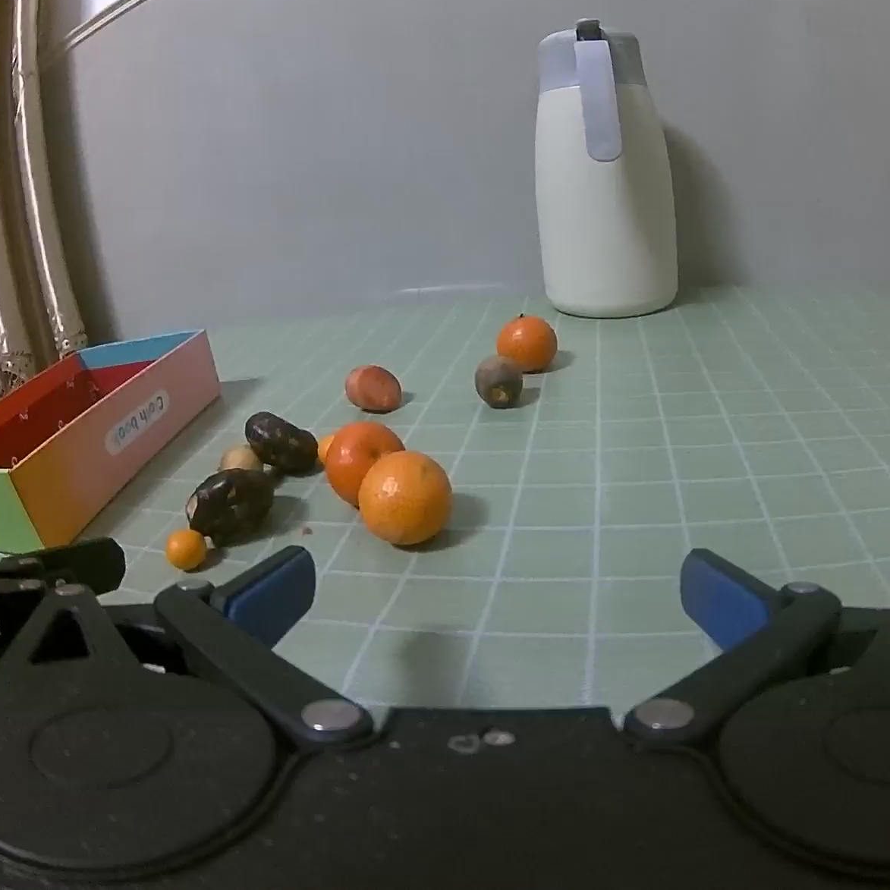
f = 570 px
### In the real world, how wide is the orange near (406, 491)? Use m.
0.038

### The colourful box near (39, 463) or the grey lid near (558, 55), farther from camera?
grey lid

